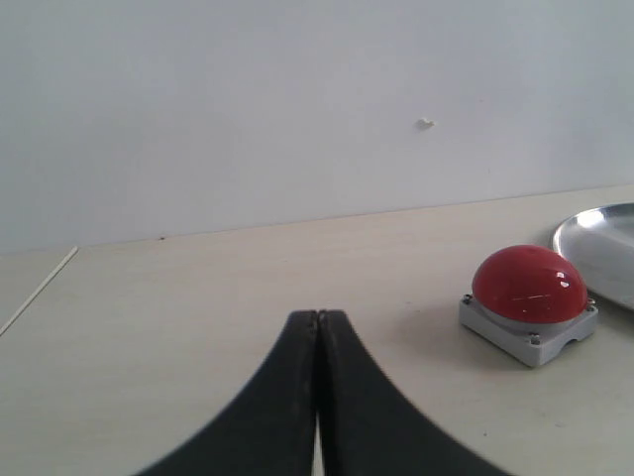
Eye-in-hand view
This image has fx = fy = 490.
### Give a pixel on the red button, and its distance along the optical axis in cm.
[527, 288], 40 cm

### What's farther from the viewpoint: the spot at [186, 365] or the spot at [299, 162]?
The spot at [299, 162].

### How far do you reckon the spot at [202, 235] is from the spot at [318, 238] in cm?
18 cm.

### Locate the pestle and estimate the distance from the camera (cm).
Pestle not visible.

